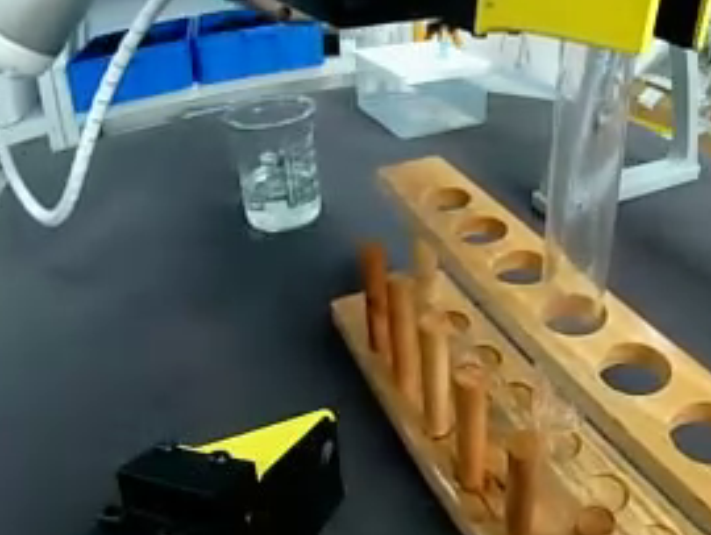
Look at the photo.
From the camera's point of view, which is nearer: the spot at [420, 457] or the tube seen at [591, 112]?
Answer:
the tube seen at [591, 112]
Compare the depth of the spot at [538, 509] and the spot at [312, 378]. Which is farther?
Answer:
the spot at [312, 378]
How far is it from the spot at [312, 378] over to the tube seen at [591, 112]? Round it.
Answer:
20 centimeters
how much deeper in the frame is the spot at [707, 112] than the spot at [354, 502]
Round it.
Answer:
223 centimeters
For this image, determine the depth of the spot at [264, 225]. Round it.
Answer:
40 centimeters
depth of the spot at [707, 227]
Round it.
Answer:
35 centimeters
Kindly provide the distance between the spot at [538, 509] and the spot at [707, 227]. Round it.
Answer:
28 centimeters
